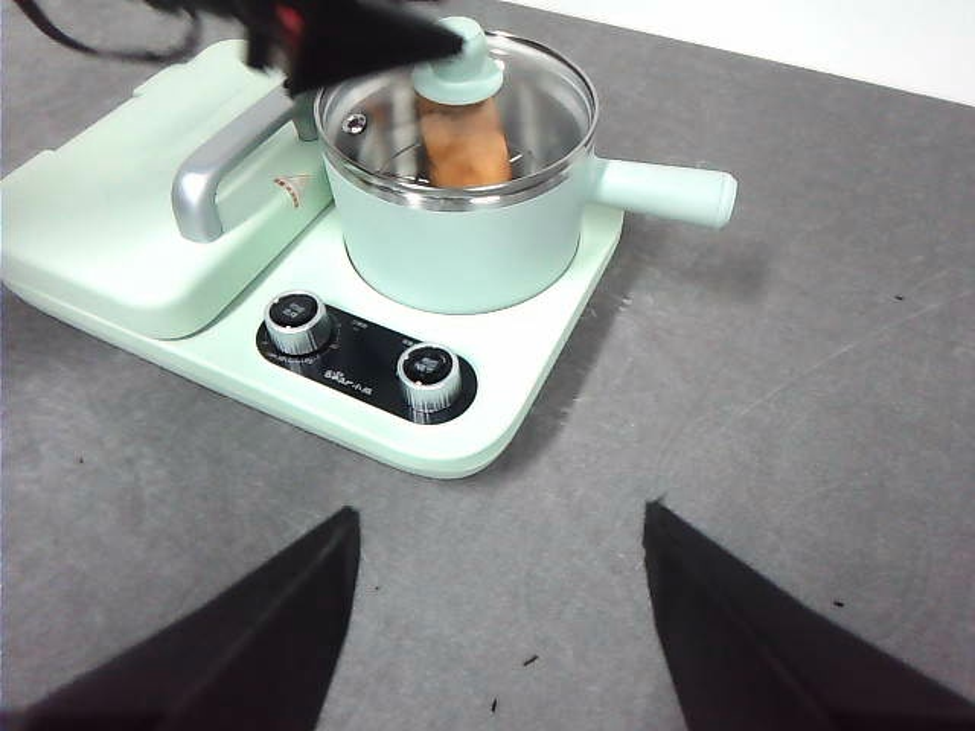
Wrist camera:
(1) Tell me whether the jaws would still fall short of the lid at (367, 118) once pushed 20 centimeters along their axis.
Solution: Yes
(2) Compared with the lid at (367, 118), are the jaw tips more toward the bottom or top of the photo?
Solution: Bottom
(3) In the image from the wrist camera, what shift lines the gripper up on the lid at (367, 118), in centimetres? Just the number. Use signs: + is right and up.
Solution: -7.8, +6.0
